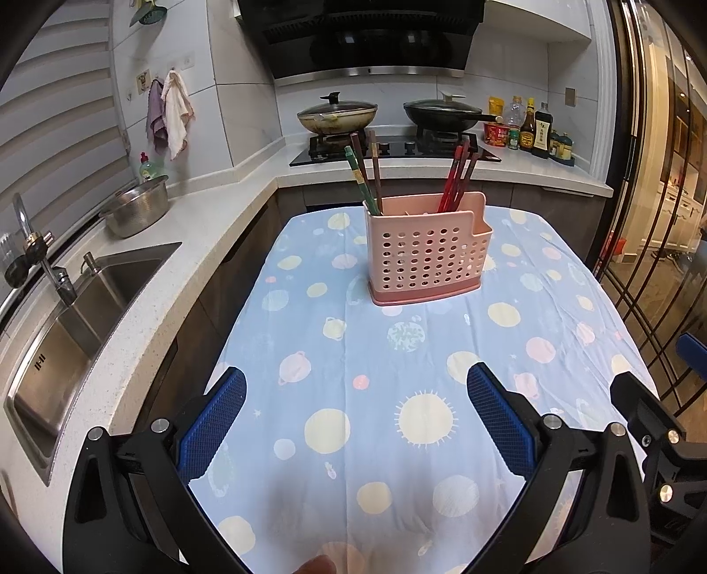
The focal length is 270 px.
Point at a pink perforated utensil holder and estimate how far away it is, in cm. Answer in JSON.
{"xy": [425, 254], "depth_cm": 32.7}
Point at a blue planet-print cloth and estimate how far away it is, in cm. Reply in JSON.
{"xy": [357, 451], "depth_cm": 24.7}
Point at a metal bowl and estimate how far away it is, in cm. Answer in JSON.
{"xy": [133, 210], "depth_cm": 58.7}
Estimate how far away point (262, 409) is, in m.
0.290
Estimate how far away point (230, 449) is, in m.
0.248
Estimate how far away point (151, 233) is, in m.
0.601
